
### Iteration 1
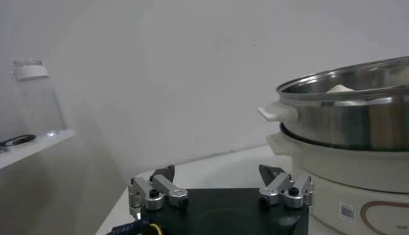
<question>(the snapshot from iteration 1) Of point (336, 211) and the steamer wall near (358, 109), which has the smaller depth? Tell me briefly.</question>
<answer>The steamer wall near (358, 109) is nearer.</answer>

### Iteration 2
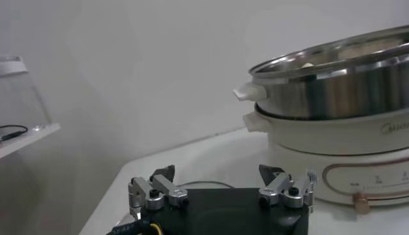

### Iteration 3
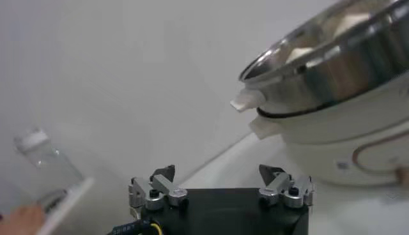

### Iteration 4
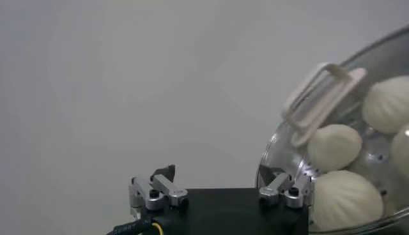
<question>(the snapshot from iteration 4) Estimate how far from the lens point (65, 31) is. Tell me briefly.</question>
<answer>It's 0.546m away.</answer>
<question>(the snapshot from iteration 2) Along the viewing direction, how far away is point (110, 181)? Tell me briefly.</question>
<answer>0.771m.</answer>
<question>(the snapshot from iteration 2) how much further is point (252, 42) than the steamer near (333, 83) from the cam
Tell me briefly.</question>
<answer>Looks like 0.418m.</answer>
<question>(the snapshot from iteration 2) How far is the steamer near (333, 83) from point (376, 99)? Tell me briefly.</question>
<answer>Looks like 0.048m.</answer>
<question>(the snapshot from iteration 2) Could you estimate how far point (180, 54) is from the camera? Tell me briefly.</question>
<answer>Roughly 0.660m.</answer>
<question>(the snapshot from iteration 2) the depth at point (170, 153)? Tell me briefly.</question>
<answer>0.706m.</answer>
